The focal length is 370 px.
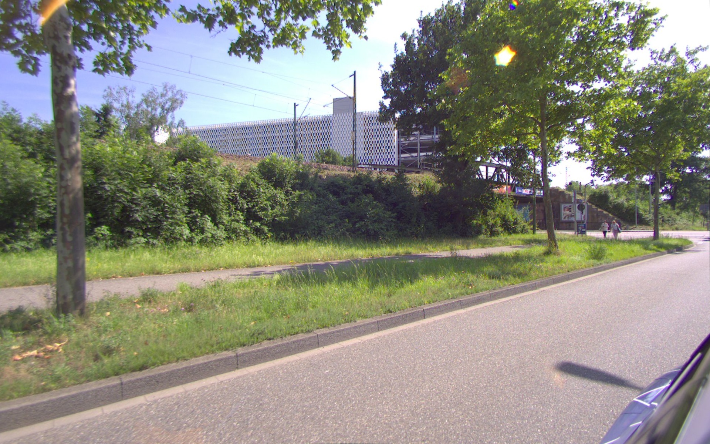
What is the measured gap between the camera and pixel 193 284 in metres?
8.23

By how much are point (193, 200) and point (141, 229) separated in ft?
7.64

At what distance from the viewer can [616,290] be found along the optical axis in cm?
782

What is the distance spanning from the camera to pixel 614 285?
8450mm

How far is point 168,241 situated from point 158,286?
697 centimetres

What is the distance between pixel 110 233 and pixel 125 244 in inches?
24.5

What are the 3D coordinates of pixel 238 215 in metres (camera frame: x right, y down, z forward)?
(-5.52, -0.11, 18.13)

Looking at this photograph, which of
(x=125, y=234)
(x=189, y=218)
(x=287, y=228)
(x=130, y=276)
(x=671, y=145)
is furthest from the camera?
(x=671, y=145)

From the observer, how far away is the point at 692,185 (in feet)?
223

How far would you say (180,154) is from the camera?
57.6 feet

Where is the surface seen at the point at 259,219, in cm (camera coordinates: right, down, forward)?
(-453, 7, 1838)

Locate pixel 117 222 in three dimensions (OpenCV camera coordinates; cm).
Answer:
(-882, 18, 1392)

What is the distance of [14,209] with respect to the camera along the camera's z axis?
38.8 ft

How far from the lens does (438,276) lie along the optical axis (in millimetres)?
7797

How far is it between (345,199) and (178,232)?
38.1 feet

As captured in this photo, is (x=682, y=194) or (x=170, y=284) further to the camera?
(x=682, y=194)

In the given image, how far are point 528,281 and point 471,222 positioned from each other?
70.4 feet

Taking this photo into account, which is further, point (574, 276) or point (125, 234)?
point (125, 234)

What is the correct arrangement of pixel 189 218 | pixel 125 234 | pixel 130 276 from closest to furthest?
pixel 130 276 < pixel 125 234 < pixel 189 218

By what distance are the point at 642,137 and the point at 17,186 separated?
104ft

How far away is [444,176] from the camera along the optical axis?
2658 cm

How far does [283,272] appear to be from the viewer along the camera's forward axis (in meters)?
9.87

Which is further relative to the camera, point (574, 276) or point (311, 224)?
point (311, 224)
